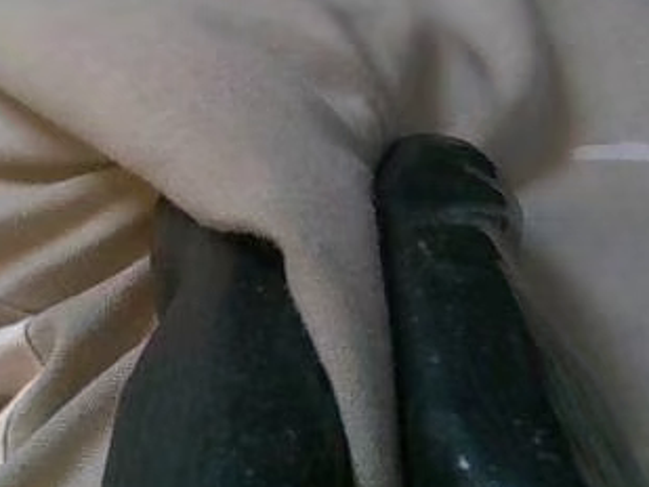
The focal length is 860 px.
The spot at pixel x=3, y=223 has a depth from the camera of 10.7 centimetres.
The real-world distance between the spot at pixel x=427, y=234 and the spot at pixel x=437, y=467 is approximately 1.9 centimetres.
A string stretched from the spot at pixel x=3, y=223 to the spot at pixel x=22, y=395 would measure 2.2 centimetres.
